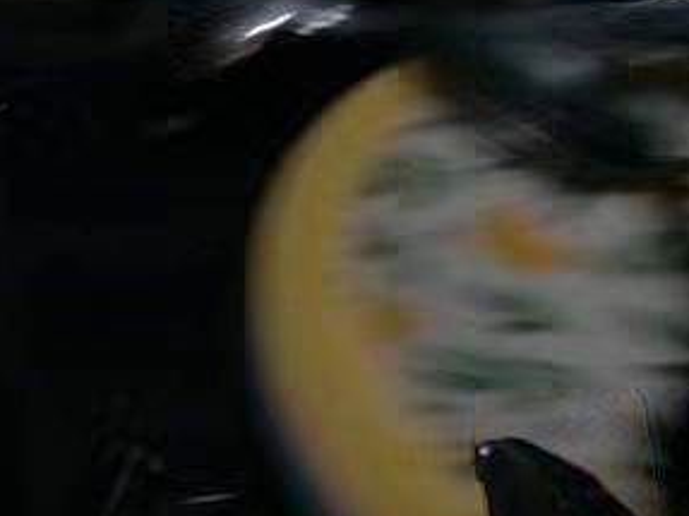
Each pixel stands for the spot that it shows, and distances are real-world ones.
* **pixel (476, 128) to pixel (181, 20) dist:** 13.4 centimetres
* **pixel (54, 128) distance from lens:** 26.2 centimetres
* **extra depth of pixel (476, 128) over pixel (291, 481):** 5.7 centimetres
